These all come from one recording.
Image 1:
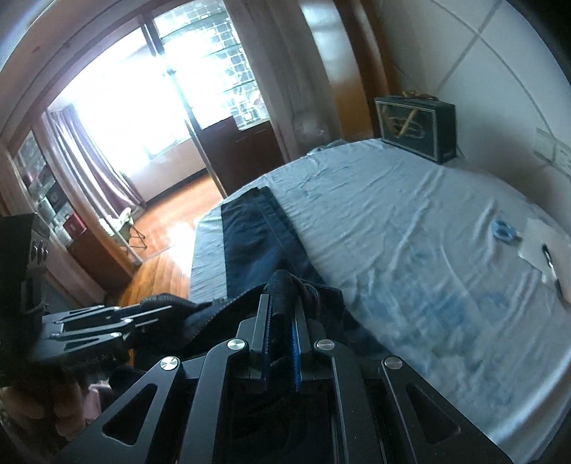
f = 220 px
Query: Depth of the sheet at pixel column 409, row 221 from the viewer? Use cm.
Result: about 39.8 cm
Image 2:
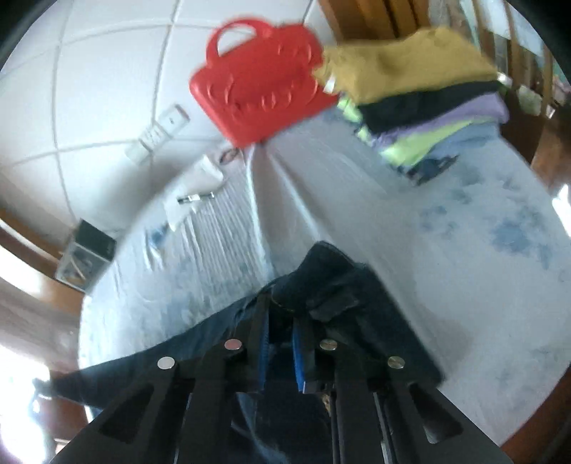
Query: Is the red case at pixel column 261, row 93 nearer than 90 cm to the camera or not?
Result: yes
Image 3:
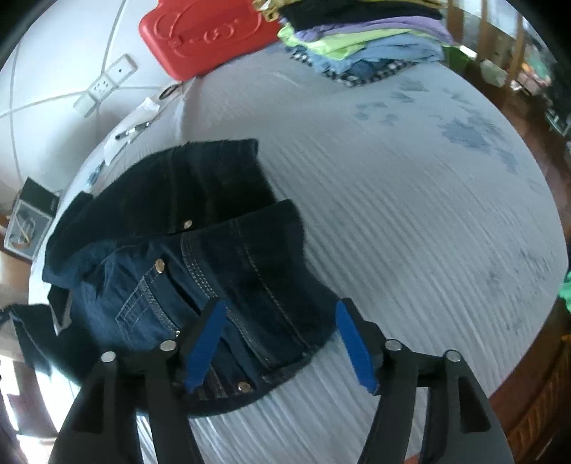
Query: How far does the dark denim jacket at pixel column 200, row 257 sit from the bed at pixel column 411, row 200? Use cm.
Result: about 18.2 cm
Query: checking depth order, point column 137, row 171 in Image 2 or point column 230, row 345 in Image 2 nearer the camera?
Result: point column 230, row 345 in Image 2
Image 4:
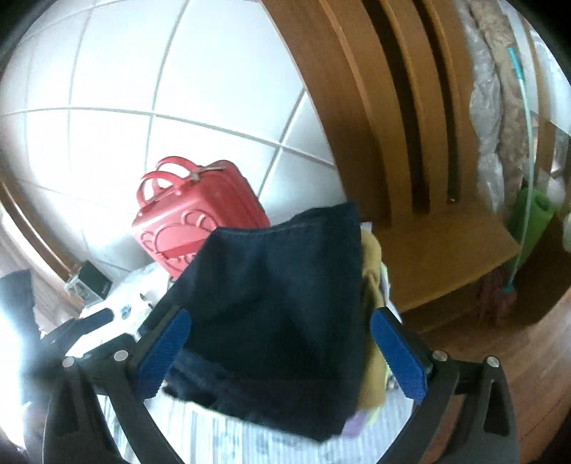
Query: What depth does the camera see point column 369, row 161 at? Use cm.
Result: about 51.9 cm
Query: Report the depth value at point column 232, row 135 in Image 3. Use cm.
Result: about 26.4 cm
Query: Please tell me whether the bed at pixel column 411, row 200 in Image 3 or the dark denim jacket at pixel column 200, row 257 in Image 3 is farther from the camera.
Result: the bed
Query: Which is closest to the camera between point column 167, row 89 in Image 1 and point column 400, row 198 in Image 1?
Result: point column 400, row 198 in Image 1
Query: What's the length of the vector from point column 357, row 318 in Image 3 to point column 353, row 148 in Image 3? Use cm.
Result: about 18.3 cm
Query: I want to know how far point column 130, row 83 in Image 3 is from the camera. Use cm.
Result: about 44.1 cm
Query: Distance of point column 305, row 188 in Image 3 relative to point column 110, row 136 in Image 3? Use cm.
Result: about 61.9 cm
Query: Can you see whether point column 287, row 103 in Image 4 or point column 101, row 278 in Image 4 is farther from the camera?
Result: point column 101, row 278 in Image 4
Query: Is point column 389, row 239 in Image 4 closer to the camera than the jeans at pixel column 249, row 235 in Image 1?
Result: no
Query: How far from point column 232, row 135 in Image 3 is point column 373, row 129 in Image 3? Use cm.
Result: about 17.8 cm
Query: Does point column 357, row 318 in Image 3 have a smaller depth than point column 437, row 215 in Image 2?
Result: yes
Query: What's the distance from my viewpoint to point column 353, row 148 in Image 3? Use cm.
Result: about 20.9 cm
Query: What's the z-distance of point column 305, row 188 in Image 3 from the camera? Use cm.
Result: about 20.8 cm
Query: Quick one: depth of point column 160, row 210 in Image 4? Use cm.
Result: about 39.7 cm
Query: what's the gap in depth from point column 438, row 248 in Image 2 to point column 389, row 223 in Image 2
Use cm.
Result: about 4.6 cm
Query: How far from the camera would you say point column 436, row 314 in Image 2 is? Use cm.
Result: about 19.0 cm
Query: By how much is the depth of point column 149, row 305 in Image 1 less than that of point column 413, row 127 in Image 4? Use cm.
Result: 28.2 cm
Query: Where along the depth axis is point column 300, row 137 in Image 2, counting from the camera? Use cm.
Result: about 43.3 cm
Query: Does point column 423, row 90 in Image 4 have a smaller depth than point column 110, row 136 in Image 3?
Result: yes
